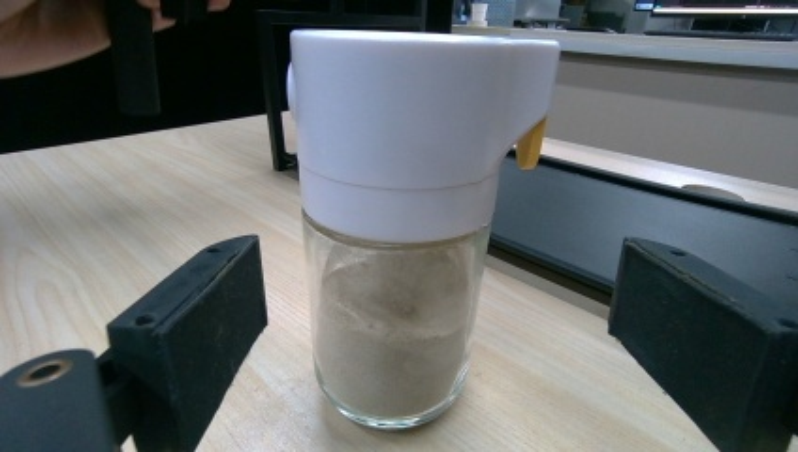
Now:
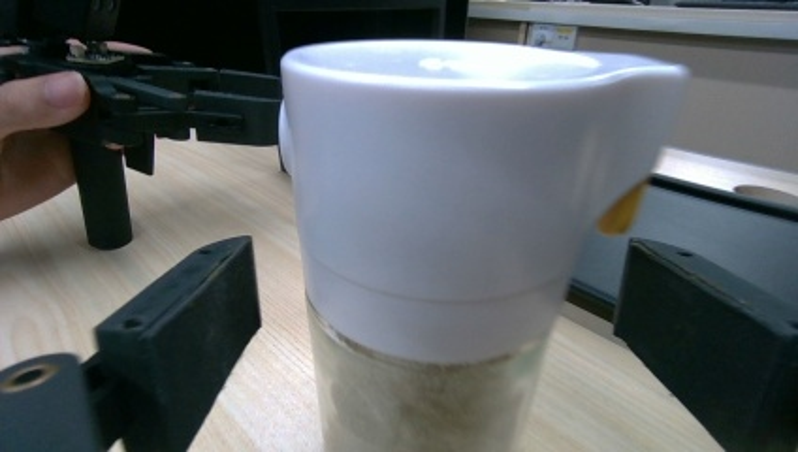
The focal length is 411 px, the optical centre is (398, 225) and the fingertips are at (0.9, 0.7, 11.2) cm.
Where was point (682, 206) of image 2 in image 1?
[650, 203]
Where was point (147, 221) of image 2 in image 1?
[149, 206]
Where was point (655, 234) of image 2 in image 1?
[635, 228]
